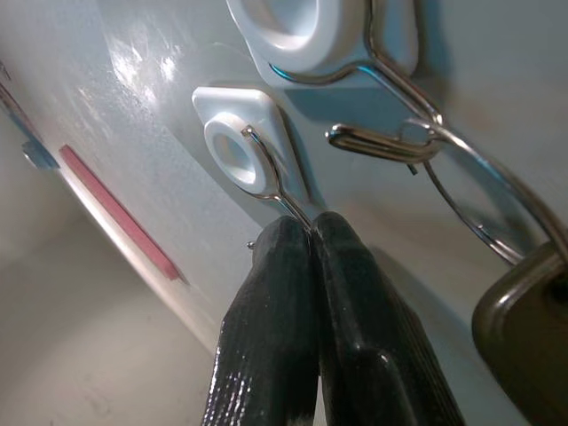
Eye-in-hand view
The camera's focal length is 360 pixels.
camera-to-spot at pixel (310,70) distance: 3 inches.
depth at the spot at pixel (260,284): 3 inches.
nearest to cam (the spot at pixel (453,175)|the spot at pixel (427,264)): The spot at pixel (453,175).
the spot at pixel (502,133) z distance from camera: 2 inches.
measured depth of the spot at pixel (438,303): 4 inches.
